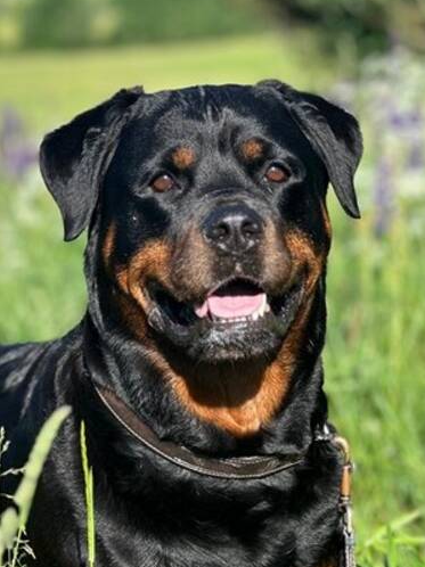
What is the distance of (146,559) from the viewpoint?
273cm

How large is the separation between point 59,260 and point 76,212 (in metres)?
4.13

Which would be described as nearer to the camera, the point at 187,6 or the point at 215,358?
the point at 215,358

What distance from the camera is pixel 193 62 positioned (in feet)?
147

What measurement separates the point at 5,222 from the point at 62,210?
553cm

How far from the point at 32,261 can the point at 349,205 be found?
424cm

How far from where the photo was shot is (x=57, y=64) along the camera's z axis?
4663 cm

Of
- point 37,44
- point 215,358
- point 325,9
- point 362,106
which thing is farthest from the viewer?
point 37,44

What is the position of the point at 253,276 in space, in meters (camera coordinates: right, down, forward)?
(0.09, -0.02, 2.89)

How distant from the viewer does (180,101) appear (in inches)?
126

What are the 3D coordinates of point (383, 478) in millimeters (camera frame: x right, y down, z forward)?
(638, 729, 4713)

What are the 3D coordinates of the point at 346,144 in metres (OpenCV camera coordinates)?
(0.36, -0.37, 3.38)

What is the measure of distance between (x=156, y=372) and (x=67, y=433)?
0.84ft

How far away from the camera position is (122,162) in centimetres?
319

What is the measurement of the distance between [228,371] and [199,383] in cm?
8

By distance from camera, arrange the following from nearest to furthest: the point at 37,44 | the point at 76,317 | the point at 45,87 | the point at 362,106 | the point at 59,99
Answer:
the point at 76,317, the point at 362,106, the point at 59,99, the point at 45,87, the point at 37,44

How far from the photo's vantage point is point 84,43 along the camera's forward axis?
197ft

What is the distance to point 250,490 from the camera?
2919 millimetres

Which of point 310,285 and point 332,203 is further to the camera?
point 332,203

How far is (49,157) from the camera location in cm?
318

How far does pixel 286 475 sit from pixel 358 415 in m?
2.05

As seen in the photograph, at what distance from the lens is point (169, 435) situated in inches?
117

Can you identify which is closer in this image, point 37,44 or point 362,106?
point 362,106
